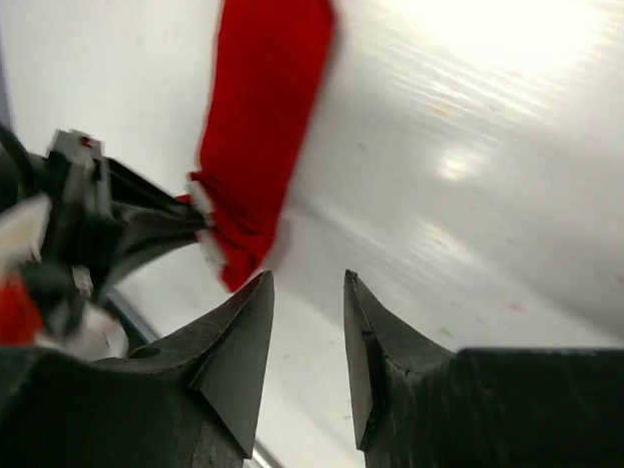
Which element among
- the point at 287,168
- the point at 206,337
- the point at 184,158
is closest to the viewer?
the point at 206,337

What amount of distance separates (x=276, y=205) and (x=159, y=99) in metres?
0.136

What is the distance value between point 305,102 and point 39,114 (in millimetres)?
401

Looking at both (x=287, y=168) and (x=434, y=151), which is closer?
(x=434, y=151)

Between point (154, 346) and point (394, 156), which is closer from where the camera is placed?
point (154, 346)

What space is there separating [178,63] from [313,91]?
122 mm

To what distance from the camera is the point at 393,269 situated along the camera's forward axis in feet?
0.673

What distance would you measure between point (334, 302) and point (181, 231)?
0.334ft

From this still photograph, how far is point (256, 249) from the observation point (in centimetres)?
24.2

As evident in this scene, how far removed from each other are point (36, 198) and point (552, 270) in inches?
8.31

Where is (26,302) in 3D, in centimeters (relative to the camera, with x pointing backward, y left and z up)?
(-11.0, 7.9, -1.9)

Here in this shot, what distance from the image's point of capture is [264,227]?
243 millimetres

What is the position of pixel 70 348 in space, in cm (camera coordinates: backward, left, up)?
(-11.4, 7.0, -3.3)

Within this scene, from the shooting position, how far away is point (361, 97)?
189 mm

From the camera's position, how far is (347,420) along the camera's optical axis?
0.858 feet

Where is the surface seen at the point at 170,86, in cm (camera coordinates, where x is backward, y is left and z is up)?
(-28.2, 10.1, 10.6)

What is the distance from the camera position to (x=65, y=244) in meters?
0.156

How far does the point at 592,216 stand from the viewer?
142mm

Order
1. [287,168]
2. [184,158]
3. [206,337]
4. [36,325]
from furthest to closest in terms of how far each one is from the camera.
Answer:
1. [184,158]
2. [287,168]
3. [36,325]
4. [206,337]

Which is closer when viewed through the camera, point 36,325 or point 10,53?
point 36,325

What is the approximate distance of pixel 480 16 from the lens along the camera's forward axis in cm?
14.7

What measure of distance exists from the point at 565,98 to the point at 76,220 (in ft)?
0.629

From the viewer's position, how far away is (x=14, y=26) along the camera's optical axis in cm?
42.7
